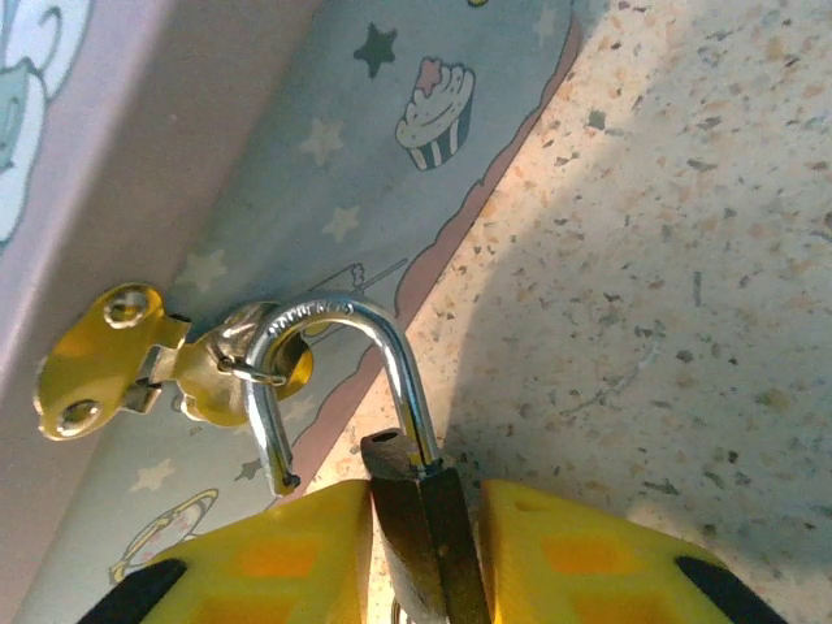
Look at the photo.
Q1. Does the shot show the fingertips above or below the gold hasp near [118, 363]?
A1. below

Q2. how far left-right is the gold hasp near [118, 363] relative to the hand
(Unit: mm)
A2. 42 to the left

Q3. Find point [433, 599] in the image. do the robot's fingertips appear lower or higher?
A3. higher

